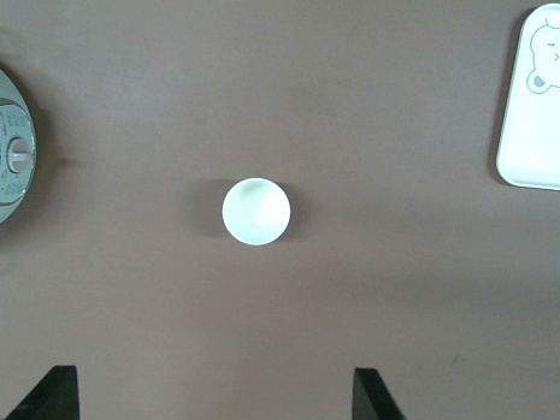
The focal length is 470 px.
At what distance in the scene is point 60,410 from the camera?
0.436 ft

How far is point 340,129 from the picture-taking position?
1.984ft

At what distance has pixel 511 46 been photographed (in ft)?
1.969

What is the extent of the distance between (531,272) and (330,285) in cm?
26.8

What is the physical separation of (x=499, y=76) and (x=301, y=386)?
48.4cm

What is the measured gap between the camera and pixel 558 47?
0.600 m

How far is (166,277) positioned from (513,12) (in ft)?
1.811

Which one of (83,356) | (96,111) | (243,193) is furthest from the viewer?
(83,356)

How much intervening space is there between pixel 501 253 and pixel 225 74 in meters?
0.431

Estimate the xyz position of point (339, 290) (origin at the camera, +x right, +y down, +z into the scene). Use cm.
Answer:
(7.9, 10.9, 63.5)

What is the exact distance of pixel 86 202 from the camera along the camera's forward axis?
602mm

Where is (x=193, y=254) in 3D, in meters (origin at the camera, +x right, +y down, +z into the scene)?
(-0.116, 0.060, 0.619)

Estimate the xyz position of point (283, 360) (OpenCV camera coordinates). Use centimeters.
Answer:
(0.4, 20.9, 64.6)

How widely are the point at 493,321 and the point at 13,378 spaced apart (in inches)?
26.56

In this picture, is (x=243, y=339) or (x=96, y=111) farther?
(x=243, y=339)

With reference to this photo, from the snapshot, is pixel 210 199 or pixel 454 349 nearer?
pixel 210 199

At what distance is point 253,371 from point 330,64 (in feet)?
1.388

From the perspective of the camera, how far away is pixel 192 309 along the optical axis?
2.066 ft

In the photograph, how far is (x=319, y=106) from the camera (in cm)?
59.9

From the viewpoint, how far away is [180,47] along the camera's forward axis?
580 millimetres

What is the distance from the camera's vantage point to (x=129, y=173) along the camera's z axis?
599 mm

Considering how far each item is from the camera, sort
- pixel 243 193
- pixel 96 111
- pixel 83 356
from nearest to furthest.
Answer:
pixel 243 193 < pixel 96 111 < pixel 83 356
